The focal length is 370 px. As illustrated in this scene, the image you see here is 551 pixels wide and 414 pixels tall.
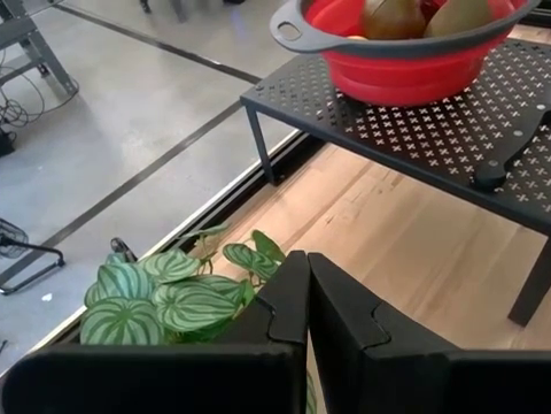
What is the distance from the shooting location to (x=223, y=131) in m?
2.098

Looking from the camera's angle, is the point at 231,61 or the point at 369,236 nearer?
the point at 369,236

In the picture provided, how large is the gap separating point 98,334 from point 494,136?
1.061 feet

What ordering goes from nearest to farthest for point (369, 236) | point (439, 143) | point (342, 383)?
point (342, 383) < point (439, 143) < point (369, 236)

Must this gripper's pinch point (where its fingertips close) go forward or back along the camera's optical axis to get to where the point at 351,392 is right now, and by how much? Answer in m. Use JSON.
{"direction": "back", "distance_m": 0.045}

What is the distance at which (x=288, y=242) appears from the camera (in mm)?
432

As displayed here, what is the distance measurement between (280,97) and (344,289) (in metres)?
0.336

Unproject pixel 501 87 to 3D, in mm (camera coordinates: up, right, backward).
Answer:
(106, 201, -334)

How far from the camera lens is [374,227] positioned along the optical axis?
16.69 inches

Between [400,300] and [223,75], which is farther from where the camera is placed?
[223,75]

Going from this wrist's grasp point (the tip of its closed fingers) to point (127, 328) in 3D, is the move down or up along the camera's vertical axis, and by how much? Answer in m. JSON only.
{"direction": "down", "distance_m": 0.057}

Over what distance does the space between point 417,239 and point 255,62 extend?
7.934ft

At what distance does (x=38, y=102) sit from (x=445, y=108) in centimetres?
316.1

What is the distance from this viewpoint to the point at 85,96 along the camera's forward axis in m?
2.730

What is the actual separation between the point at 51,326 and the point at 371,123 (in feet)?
5.126

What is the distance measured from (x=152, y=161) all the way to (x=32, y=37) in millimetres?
1518

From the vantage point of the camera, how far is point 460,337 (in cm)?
32.9

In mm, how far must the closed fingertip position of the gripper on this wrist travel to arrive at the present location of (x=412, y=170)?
212

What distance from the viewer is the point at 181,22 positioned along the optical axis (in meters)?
3.312

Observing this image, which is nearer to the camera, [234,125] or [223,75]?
[234,125]

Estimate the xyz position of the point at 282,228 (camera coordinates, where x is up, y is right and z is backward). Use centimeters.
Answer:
(-2.5, 0.9, -44.7)

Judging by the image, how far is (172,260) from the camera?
29.4 cm

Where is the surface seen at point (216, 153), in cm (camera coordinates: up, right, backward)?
(28.3, -31.5, -197.8)

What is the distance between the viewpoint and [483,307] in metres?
0.343

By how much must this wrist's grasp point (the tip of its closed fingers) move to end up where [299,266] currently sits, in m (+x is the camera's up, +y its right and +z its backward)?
(0.005, -0.002, 0.016)

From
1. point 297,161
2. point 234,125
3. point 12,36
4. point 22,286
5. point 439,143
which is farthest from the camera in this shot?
point 12,36

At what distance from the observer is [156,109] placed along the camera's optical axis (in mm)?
2410
